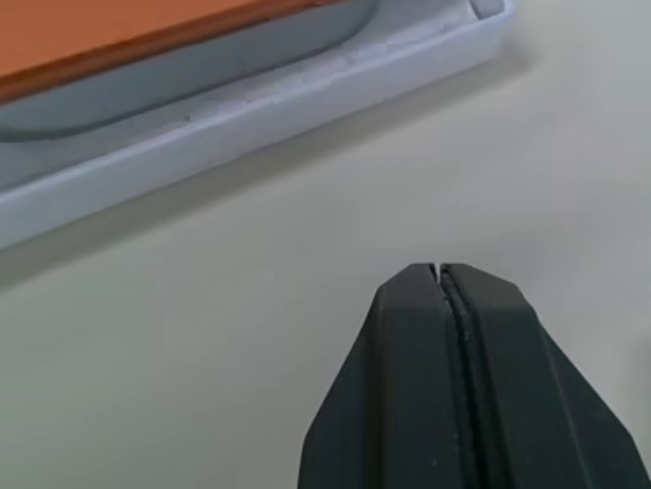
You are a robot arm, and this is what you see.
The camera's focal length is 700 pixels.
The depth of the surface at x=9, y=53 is 5.6 in.
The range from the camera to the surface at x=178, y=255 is 7.3 in.
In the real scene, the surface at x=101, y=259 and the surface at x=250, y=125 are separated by 2.1 in, point to point.
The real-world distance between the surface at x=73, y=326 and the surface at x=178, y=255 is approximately 1.2 in.
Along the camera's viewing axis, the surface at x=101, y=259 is 7.1 in out.
